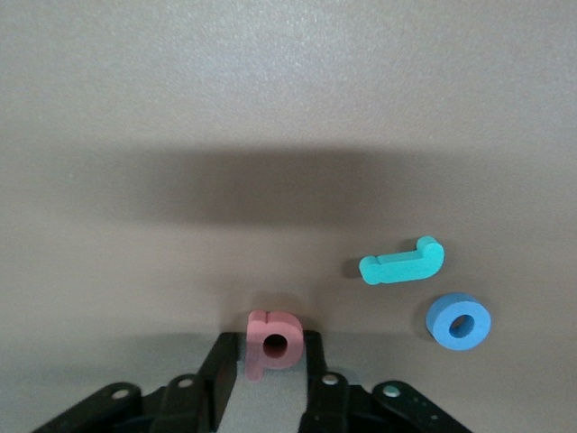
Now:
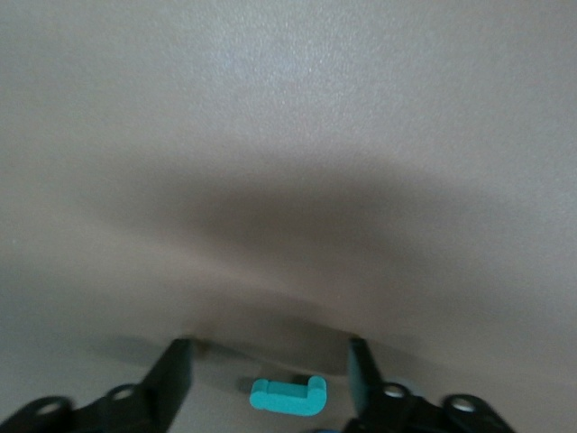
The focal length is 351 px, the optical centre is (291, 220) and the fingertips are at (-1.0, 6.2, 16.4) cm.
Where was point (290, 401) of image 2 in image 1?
[406, 266]
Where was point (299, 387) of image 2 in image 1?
[409, 253]
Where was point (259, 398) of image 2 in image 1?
[372, 271]
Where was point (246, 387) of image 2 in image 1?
[354, 271]
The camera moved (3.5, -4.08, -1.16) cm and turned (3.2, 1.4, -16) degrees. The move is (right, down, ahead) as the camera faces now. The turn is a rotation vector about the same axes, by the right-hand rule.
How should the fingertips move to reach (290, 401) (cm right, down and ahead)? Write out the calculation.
Same point in image 1: (406, 266)
Lens distortion: small
With the camera's turn undone = (406, 266) rotated by (-3.2, -1.4, 16) degrees = (378, 314)
Shift in x = 378 - 290 = 88 px
Pixels from centre = 378 - 291 = 87 px
Depth = (focal length · move right - pixels from centre · move ahead) / shift = (351 · 3.5 - 87 · (-1.16)) / 88 = (1228.5 - (-100.92)) / 88 = 1329.42 / 88 = 15.1 cm
Right of the camera = (x - centre x) · depth / focal length = (290 - 291) · 15.1 / 351 = 0.0 cm
Down from the camera = (y - centre y) · depth / focal length = (401 - 220) · 15.1 / 351 = 7.8 cm
From the fingertips = (right, down, depth) - fingertips = (0.0, 7.8, 15.1) - (-1.0, 6.2, 16.4) = (1.0, 1.6, -1.3) cm
If I closed now, would that point be between the fingertips? maybe
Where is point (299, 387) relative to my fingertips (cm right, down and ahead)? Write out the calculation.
Same point in image 1: (409, 253)
Lens distortion: small
With the camera's turn undone = (409, 253) rotated by (-3.2, -1.4, 16) degrees = (384, 303)
Shift in x = 384 - 299 = 85 px
Pixels from centre = 384 - 291 = 93 px
Depth = (focal length · move right - pixels from centre · move ahead) / shift = (351 · 3.5 - 93 · (-1.16)) / 85 = (1228.5 - (-107.88)) / 85 = 1336.38 / 85 = 15.7 cm
Right of the camera = (x - centre x) · depth / focal length = (299 - 291) · 15.7 / 351 = 0.4 cm
Down from the camera = (y - centre y) · depth / focal length = (387 - 220) · 15.7 / 351 = 7.5 cm
From the fingertips = (right, down, depth) - fingertips = (0.4, 7.5, 15.7) - (-1.0, 6.2, 16.4) = (1.4, 1.3, -0.7) cm
If I closed now, would that point be between the fingertips? maybe
